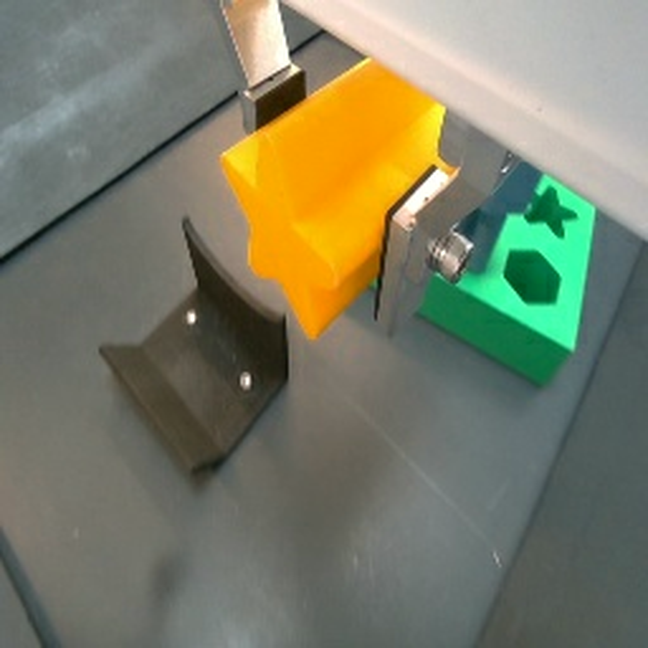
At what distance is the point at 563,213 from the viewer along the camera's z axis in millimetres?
400

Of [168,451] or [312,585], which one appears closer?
[312,585]

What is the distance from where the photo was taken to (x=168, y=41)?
492 millimetres

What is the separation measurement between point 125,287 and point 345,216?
339mm

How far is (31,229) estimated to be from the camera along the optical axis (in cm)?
41.6

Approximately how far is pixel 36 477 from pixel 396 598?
0.956 feet

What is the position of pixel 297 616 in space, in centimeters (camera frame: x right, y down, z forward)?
(-1.4, 15.6, 28.0)

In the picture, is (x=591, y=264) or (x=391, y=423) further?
(x=591, y=264)

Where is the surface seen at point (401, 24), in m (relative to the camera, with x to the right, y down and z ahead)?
(0.016, -0.043, 0.075)

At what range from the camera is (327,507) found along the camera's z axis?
0.312 metres

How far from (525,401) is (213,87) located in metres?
0.467

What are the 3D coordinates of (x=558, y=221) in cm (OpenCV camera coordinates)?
(24.8, -7.9, 40.2)

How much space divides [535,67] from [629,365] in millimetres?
378

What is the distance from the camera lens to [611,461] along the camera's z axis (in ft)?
0.976

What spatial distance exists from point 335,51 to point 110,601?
0.588 metres

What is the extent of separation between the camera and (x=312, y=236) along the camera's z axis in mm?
127

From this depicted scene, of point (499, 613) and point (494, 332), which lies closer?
point (499, 613)

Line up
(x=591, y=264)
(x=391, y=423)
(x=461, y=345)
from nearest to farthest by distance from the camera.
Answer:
(x=391, y=423)
(x=461, y=345)
(x=591, y=264)

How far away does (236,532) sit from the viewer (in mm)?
303

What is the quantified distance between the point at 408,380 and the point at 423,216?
0.884 ft

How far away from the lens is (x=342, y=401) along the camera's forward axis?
1.157 ft

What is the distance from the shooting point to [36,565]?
0.289 meters

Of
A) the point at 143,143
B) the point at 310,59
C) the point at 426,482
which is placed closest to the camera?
the point at 426,482
